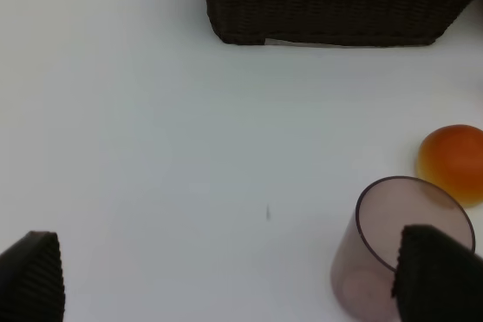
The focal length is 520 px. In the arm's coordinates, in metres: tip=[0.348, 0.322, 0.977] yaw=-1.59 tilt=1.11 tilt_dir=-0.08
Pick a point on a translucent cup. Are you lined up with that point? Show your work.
Translucent cup: pixel (395, 202)
Going straight down, the gripper lands: below the picture
Gap right in the picture ≈ 0.135 m
Gap up in the picture ≈ 0.118 m
Picture right, in the arm's axes = (cos(yaw), sin(yaw)) = (cos(-1.59), sin(-1.59)) = (-0.019, -1.000)
Picture up, in the arm's axes = (-sin(yaw), cos(yaw)) = (1.000, -0.019)
Move = gap right × picture right + gap up × picture up = 0.135 × (-0.019, -1.000) + 0.118 × (1.000, -0.019) = (0.115, -0.137) m
Goal = tip + move = (0.348, 0.322) + (0.115, -0.137) = (0.463, 0.185) m
Length of the move = √(0.115² + (-0.137)²) = 0.179 m
Lined up (within 0.02 m)? 0.179 ≥ 0.02, so no
